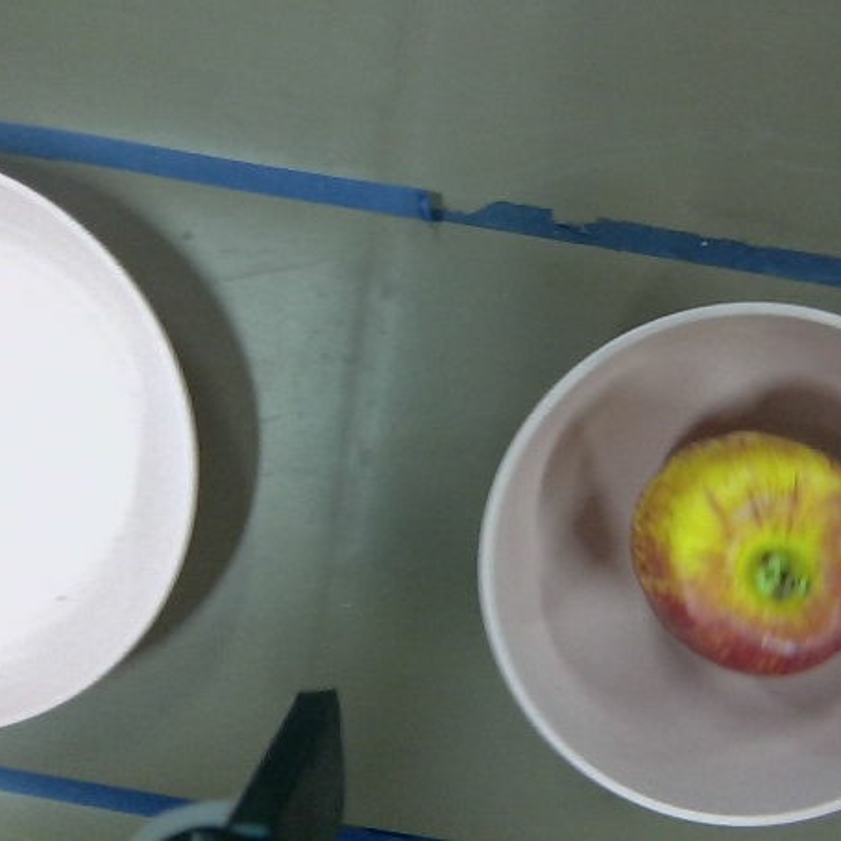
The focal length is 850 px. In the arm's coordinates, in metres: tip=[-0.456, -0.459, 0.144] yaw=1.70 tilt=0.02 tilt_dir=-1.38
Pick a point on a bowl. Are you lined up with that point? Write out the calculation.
Bowl: pixel (699, 740)
Where the gripper would land: (575, 522)
Offset right in the image ~ 0.039 m
Offset up in the image ~ -0.065 m
Image right, in the arm's axes = (cos(yaw), sin(yaw)) = (cos(1.70), sin(1.70)) = (-0.129, 0.992)
Image up, in the arm's axes = (-sin(yaw), cos(yaw)) = (-0.992, -0.129)
Move = offset right * image right + offset up * image up = 0.039 * (-0.129, 0.992) + (-0.065) * (-0.992, -0.129) = (0.059, 0.047) m
Goal = tip + move = (-0.456, -0.459) + (0.059, 0.047) = (-0.397, -0.412) m
Distance to move = sqrt(0.059**2 + 0.047**2) = 0.075 m
Lined up (within 0.02 m)? 0.075 >= 0.02, so no
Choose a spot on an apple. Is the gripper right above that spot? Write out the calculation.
Apple: pixel (756, 535)
Where the gripper would land: (575, 522)
Offset right in the image ~ 0.050 m
Offset up in the image ~ 0.011 m
Image right, in the arm's axes = (cos(yaw), sin(yaw)) = (cos(1.70), sin(1.70)) = (-0.129, 0.992)
Image up, in the arm's axes = (-sin(yaw), cos(yaw)) = (-0.992, -0.129)
Move = offset right * image right + offset up * image up = 0.050 * (-0.129, 0.992) + 0.011 * (-0.992, -0.129) = (-0.017, 0.048) m
Goal = tip + move = (-0.456, -0.459) + (-0.017, 0.048) = (-0.473, -0.411) m
Distance to move = sqrt((-0.017)**2 + 0.048**2) = 0.051 m
Lined up (within 0.02 m)? 0.051 >= 0.02, so no
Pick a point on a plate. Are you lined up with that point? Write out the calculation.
Plate: pixel (63, 411)
Where the gripper would land: (575, 522)
Offset right in the image ~ -0.180 m
Offset up in the image ~ 0.040 m
Image right, in the arm's axes = (cos(yaw), sin(yaw)) = (cos(1.70), sin(1.70)) = (-0.129, 0.992)
Image up, in the arm's axes = (-sin(yaw), cos(yaw)) = (-0.992, -0.129)
Move = offset right * image right + offset up * image up = -0.180 * (-0.129, 0.992) + 0.040 * (-0.992, -0.129) = (-0.016, -0.184) m
Goal = tip + move = (-0.456, -0.459) + (-0.016, -0.184) = (-0.472, -0.643) m
Distance to move = sqrt((-0.016)**2 + (-0.184)**2) = 0.185 m
Lined up (within 0.02 m)? 0.185 >= 0.02, so no
